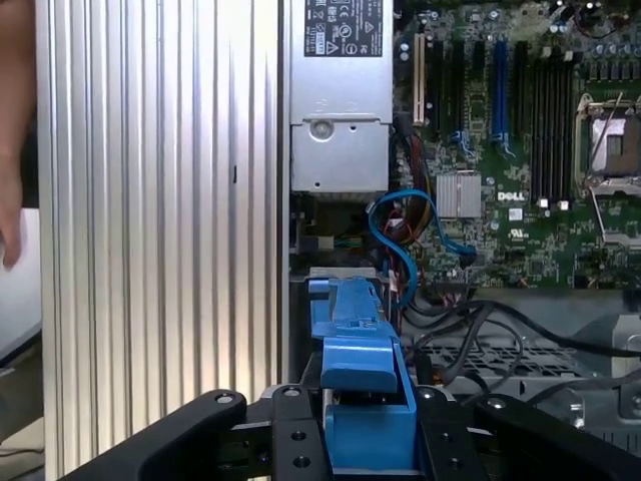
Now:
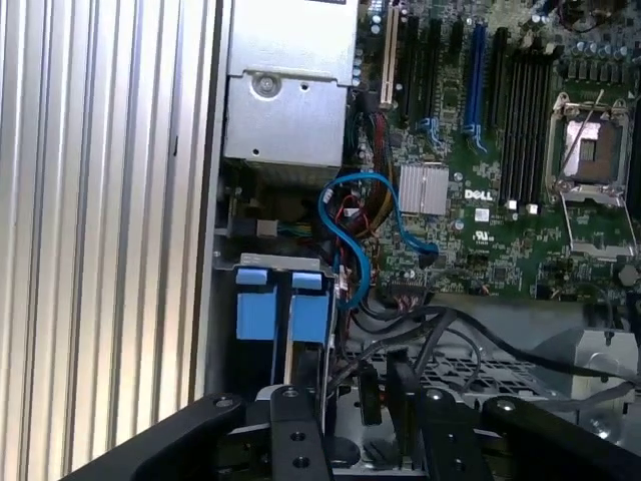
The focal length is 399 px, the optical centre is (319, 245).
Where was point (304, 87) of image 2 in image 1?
[353, 128]
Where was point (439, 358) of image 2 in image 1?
[484, 348]
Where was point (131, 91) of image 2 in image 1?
[195, 131]
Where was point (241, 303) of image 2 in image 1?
[313, 308]
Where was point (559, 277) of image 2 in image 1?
[595, 266]
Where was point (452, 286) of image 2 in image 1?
[492, 281]
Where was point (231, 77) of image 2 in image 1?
[294, 126]
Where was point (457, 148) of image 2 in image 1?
[487, 155]
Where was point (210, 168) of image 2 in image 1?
[282, 201]
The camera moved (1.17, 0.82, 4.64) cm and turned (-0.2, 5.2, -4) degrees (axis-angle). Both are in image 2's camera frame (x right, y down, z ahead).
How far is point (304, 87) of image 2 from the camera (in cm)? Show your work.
Same point in image 1: (353, 128)
Lens distortion: small
Without the rotation = (353, 128) rotated by (0.2, -5.2, 4) degrees = (325, 128)
Disparity in y = 128 − 87 = 41 px
Pixels from centre = 128 − 245 = -117 px
Depth = (focal length × move down − pixels from centre × move ahead) / disparity = (399 × 0.82 − (-117) × 4.64) / 41 = (327.18 − (-542.88)) / 41 = 870.06 / 41 = 21.2 cm
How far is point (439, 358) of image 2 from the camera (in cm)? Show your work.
Same point in image 1: (484, 348)
Lens distortion: small
Without the rotation = (484, 348) rotated by (0.2, -5.2, 4) degrees = (436, 353)
Disparity in y = 353 − 358 = -5 px, too small to triangulate
Depth ≈ 36.7 cm
